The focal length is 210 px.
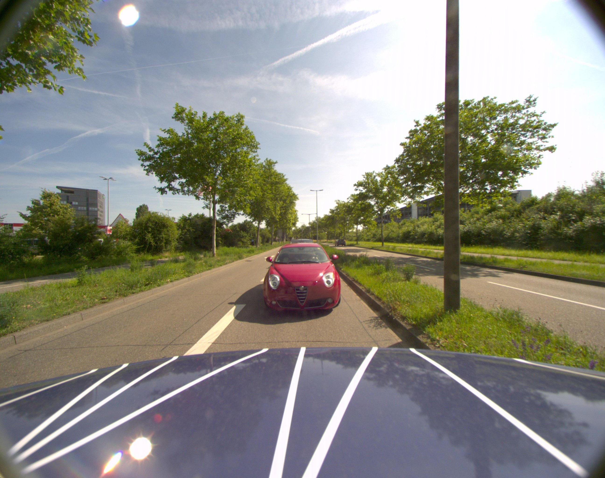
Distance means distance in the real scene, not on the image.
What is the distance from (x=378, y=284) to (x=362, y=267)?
274 centimetres

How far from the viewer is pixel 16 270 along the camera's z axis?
10175 mm

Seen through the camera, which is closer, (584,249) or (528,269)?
(528,269)

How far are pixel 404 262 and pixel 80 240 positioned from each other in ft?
69.1

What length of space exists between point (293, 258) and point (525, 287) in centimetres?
806

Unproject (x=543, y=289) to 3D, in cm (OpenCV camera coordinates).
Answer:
(788, 158, 699)

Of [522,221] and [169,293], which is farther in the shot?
[522,221]

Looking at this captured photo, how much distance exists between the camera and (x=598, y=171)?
70.0 feet

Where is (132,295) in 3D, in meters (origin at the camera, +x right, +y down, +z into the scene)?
(-4.79, 1.51, 5.94)

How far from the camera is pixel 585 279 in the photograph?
7.58 m

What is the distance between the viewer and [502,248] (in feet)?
74.3

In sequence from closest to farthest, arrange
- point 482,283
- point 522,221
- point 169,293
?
1. point 169,293
2. point 482,283
3. point 522,221

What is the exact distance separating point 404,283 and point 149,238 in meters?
19.7

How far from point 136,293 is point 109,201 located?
4193 cm

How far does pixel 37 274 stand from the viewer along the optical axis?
33.4 feet

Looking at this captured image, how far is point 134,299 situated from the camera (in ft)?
19.2

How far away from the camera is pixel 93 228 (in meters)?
13.5

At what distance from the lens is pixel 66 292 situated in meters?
6.53

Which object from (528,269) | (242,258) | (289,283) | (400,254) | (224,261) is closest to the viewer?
(289,283)

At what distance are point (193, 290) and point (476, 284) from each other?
33.8 feet

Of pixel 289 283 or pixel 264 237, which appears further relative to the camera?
pixel 264 237

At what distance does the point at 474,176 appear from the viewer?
1363cm

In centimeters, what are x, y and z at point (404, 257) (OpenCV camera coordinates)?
(869, 135, 1836)
